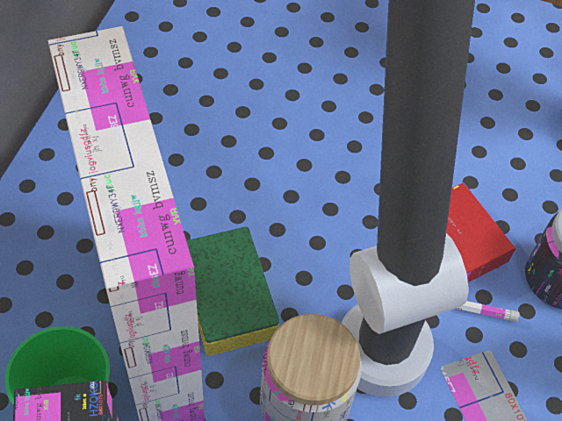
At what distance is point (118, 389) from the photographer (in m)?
0.818

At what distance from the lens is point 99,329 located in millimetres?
849

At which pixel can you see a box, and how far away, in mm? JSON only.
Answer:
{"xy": [133, 224], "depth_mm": 564}

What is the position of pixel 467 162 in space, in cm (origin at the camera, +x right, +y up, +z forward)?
(20.3, 5.2, 97.4)

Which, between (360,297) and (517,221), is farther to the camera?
(517,221)

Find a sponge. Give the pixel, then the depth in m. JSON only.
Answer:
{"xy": [231, 292], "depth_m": 0.835}

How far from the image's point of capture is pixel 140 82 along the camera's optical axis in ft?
3.319

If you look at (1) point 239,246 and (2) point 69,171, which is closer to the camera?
(1) point 239,246

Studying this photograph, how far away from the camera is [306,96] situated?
39.88 inches

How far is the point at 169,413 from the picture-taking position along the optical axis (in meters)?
0.747

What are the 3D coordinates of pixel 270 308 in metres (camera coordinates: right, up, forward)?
(-0.009, -0.090, 0.829)

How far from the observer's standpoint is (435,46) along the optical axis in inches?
21.14

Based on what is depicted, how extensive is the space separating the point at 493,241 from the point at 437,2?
16.50 inches

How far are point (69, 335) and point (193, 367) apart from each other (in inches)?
5.73

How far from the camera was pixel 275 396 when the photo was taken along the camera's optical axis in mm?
723

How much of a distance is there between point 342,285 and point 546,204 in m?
0.243

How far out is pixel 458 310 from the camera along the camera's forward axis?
87.7cm

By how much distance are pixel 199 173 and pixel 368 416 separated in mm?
311

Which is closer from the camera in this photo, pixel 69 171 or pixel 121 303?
pixel 121 303
